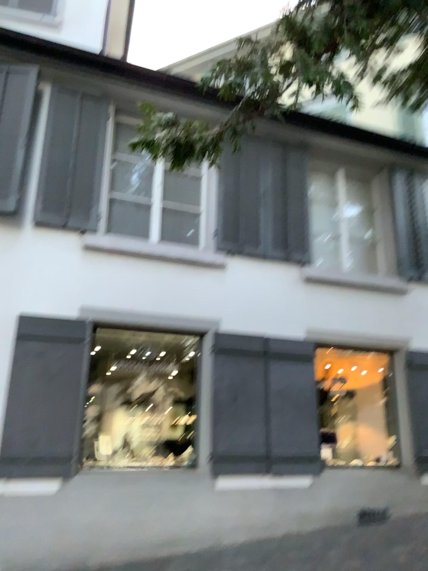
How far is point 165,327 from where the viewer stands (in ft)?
16.3

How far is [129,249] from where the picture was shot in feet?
16.2

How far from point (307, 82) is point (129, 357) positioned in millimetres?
4319

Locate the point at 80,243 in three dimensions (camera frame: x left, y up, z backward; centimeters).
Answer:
(135, 37, -485)

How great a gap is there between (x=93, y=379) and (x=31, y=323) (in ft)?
2.58

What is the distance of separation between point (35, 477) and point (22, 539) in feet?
1.59

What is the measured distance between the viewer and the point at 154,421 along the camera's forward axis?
468cm

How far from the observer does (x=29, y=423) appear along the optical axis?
13.9ft

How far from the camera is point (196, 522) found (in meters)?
4.48

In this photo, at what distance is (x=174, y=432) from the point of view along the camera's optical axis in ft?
15.5

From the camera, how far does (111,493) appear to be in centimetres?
438

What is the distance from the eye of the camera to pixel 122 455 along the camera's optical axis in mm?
4477

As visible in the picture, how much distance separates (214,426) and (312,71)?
442 centimetres

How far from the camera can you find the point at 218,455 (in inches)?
187

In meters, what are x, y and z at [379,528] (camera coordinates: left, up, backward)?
(-1.49, -2.24, -4.27)

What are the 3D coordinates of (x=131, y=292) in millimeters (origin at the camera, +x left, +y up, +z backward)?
(838, -131, -4887)
